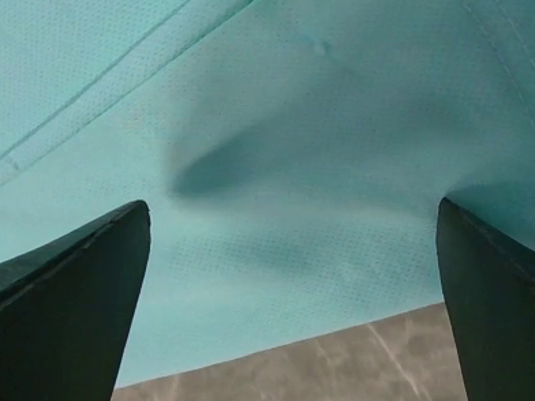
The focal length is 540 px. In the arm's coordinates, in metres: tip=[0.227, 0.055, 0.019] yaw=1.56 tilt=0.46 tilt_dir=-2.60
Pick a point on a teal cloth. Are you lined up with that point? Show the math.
Teal cloth: at (291, 34)
Where the gripper would land: (299, 197)
Error right in the picture ≈ -0.002 m
Error up in the picture ≈ 0.047 m
Picture right, in the arm's axes = (cos(yaw), sin(yaw)) = (cos(1.56), sin(1.56)) = (0.011, 1.000)
Picture up, in the arm's axes = (-sin(yaw), cos(yaw)) = (-1.000, 0.011)
Move = error right × picture right + error up × picture up = -0.002 × (0.011, 1.000) + 0.047 × (-1.000, 0.011) = (-0.047, -0.001) m
Goal = tip + move = (0.227, 0.055) + (-0.047, -0.001) = (0.180, 0.054) m
Length of the move = √((-0.047)² + (-0.001)²) = 0.047 m
Lined up (within 0.02 m)? 0.047 ≥ 0.02, so no
